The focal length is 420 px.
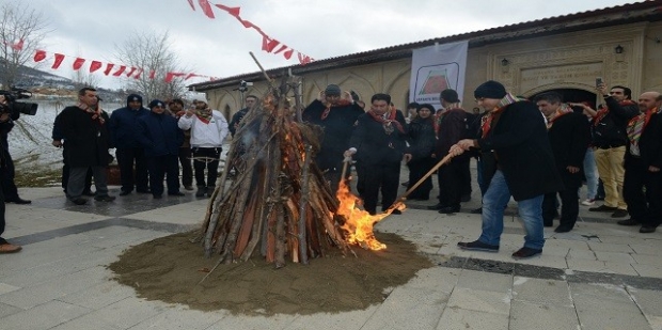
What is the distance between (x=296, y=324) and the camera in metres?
2.85

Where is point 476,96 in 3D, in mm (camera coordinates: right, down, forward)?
(1554, -728, 4461)

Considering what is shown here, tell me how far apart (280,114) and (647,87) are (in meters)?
10.2

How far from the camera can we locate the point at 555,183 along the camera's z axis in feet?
13.9

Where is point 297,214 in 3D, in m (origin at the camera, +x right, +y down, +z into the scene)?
(-0.32, 0.46, 3.94)

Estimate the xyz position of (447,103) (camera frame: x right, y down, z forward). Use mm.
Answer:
(2018, -1069, 7223)

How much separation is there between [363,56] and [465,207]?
884cm

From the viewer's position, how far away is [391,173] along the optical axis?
676 cm

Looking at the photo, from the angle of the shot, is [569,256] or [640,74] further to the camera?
[640,74]

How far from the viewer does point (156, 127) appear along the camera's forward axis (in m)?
8.41

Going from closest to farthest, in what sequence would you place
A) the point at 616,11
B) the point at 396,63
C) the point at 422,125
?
the point at 422,125, the point at 616,11, the point at 396,63

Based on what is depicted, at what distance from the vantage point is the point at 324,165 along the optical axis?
23.1 ft

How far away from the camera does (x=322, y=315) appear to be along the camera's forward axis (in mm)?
2971

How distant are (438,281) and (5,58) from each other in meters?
25.3

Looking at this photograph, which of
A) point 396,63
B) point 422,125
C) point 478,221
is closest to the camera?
point 478,221

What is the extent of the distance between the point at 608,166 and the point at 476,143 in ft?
14.0

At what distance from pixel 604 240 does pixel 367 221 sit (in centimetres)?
310

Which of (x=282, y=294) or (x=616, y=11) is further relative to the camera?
(x=616, y=11)

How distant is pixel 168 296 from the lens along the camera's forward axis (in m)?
3.28

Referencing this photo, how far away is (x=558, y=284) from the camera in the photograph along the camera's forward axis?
3611 mm

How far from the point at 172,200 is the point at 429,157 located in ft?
16.9

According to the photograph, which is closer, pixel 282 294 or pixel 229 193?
pixel 282 294

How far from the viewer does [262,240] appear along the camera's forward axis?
154 inches
